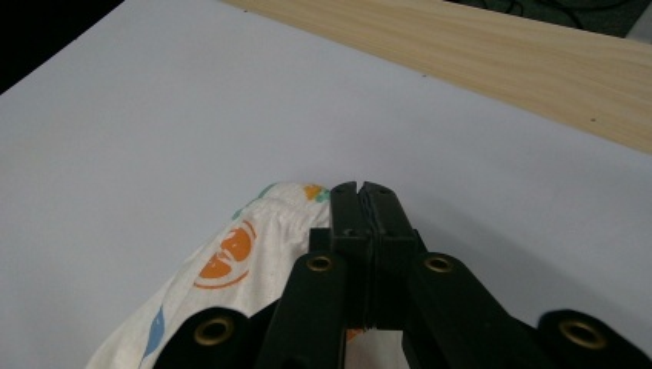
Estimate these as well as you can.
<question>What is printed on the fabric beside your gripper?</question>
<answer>It has colourful printed motifs, including an orange one that looks like a fruit slice and a blue leaf or drop shape.</answer>
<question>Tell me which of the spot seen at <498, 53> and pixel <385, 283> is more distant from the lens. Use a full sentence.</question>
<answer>Measured from the camera, the farther of the spot seen at <498, 53> and pixel <385, 283> is the spot seen at <498, 53>.</answer>
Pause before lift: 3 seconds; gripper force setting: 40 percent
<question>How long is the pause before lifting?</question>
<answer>3 seconds</answer>
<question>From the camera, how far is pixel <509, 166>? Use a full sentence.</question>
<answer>Pixel <509, 166> appears at a camera distance of 6.6 in.</answer>
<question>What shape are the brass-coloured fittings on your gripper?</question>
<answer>They are round rings with a hole in the middle.</answer>
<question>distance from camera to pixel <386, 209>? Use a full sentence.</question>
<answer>Pixel <386, 209> sits 3.6 in from the camera.</answer>
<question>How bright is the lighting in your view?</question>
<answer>Fairly dim</answer>
